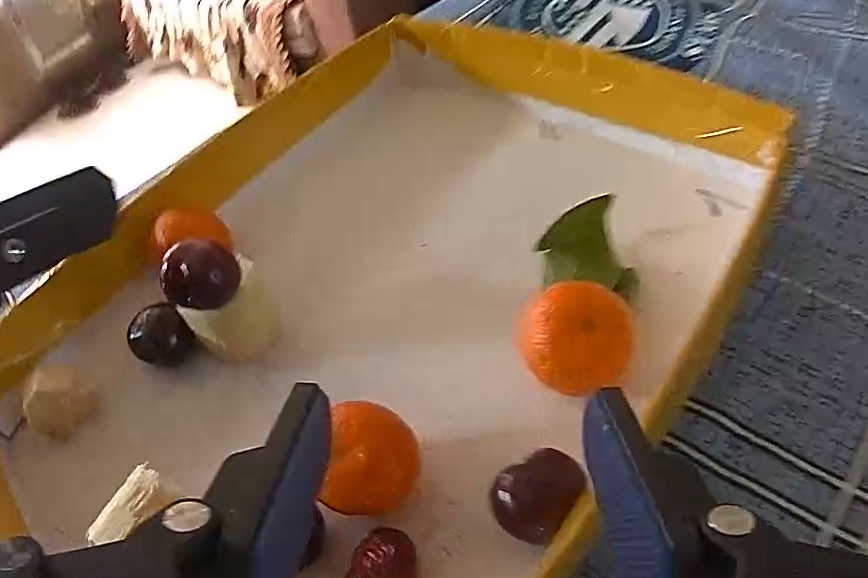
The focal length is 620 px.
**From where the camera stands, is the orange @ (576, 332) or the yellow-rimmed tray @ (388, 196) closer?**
The orange

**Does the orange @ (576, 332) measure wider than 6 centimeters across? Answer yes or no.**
No

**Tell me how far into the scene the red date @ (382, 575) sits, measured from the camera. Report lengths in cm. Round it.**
About 15 centimeters

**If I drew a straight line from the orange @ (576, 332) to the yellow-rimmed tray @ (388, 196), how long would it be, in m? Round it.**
About 0.13 meters

